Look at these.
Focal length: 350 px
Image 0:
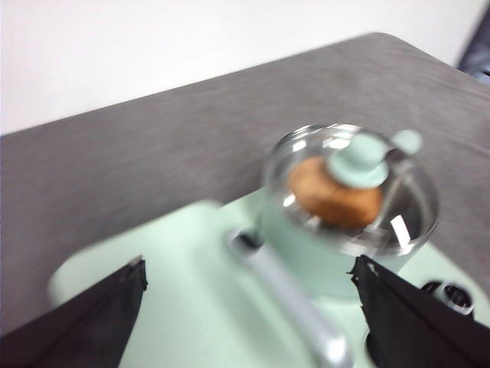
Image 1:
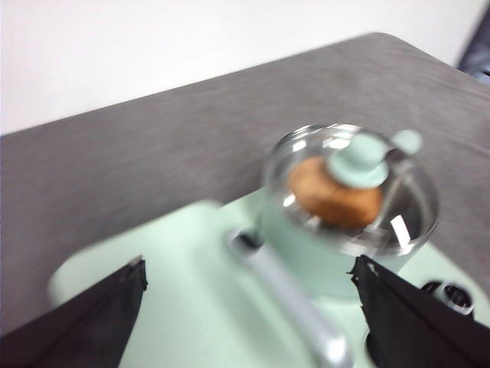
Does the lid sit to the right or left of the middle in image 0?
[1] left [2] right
[2]
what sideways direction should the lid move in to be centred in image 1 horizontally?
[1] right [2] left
[2]
